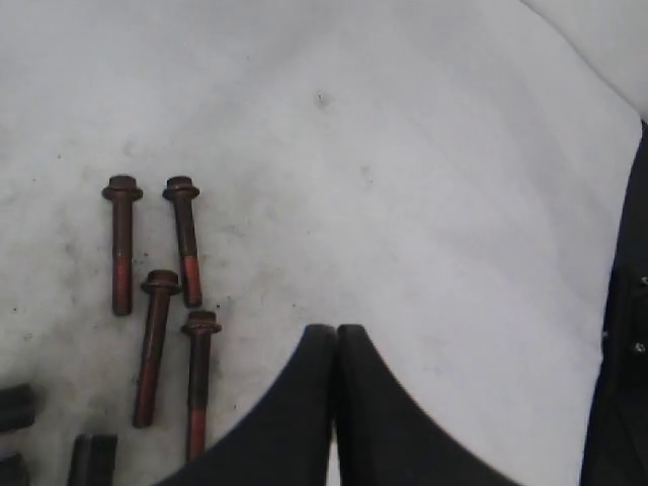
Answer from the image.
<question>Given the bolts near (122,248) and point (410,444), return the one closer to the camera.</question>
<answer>The closer one is point (410,444).</answer>
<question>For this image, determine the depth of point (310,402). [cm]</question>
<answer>Looks like 8.2 cm.</answer>
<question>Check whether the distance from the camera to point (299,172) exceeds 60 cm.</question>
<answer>Nope.</answer>
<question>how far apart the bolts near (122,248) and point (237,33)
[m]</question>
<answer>Somewhere around 0.192 m.</answer>
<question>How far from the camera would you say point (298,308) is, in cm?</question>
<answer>29.4 cm or so.</answer>
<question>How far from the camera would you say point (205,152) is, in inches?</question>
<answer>12.3 in or so.</answer>
